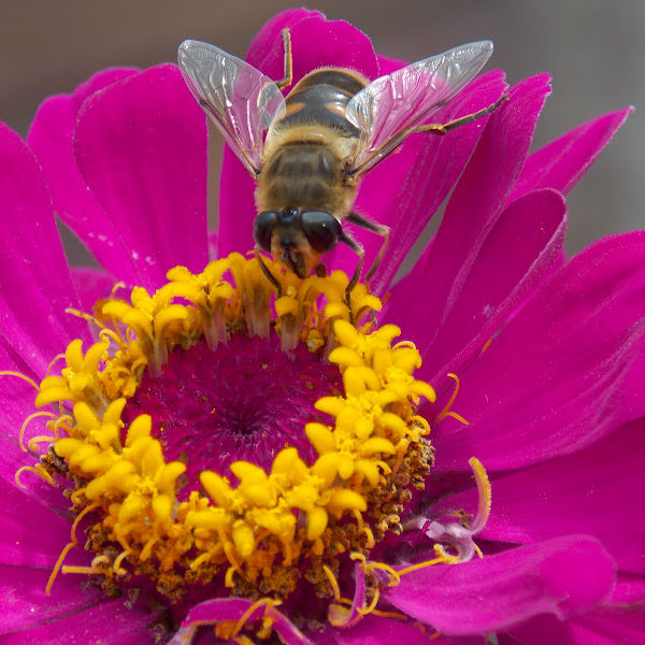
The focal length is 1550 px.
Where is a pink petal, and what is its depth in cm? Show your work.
Position in the image: (472, 210)
Opposite edges: (407, 337), (543, 74)
Apparent size = sqrt((543 - 407)^2 + (337 - 74)^2) = 296 px
Real size: about 1.8 cm
Depth = focal length * real size / apparent size = 1550 * 1.8 / 296 = 9.4 cm
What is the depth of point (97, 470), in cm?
8.7
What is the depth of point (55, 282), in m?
0.10
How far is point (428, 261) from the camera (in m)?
0.10
